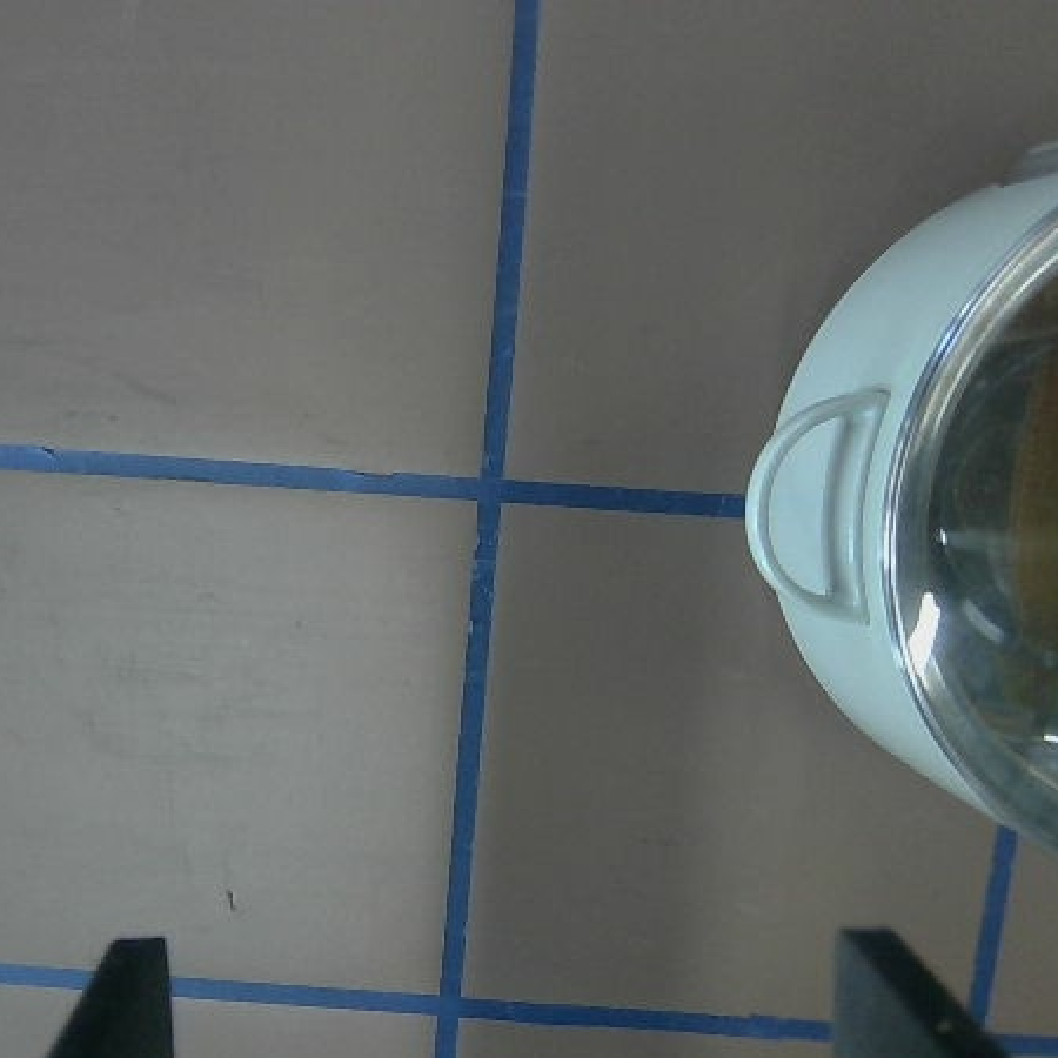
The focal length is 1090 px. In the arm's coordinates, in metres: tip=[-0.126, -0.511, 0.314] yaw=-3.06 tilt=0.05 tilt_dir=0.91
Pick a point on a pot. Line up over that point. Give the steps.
Pot: at (911, 558)
Where the gripper would land: (460, 600)
Error right in the image: about 0.134 m
Error up in the image: about 0.036 m
Image right, in the arm's axes = (cos(yaw), sin(yaw)) = (cos(-3.06), sin(-3.06)) = (-0.997, -0.082)
Image up, in the arm's axes = (-sin(yaw), cos(yaw)) = (0.082, -0.997)
Move = error right * image right + error up * image up = 0.134 * (-0.997, -0.082) + 0.036 * (0.082, -0.997) = (-0.131, -0.047) m
New position = tip + move = (-0.126, -0.511) + (-0.131, -0.047) = (-0.257, -0.558) m
Distance to move = sqrt((-0.131)^2 + (-0.047)^2) = 0.139 m
Lined up before moving (within 0.02 m)? 0.139 >= 0.02, so no
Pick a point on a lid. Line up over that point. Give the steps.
Lid: at (1021, 480)
Where the gripper would land: (460, 600)
Error right in the image: about 0.219 m
Error up in the image: about 0.052 m
Image right, in the arm's axes = (cos(yaw), sin(yaw)) = (cos(-3.06), sin(-3.06)) = (-0.997, -0.082)
Image up, in the arm's axes = (-sin(yaw), cos(yaw)) = (0.082, -0.997)
Move = error right * image right + error up * image up = 0.219 * (-0.997, -0.082) + 0.052 * (0.082, -0.997) = (-0.214, -0.070) m
New position = tip + move = (-0.126, -0.511) + (-0.214, -0.070) = (-0.340, -0.581) m
Distance to move = sqrt((-0.214)^2 + (-0.070)^2) = 0.225 m
Lined up before moving (within 0.02 m)? 0.225 >= 0.02, so no
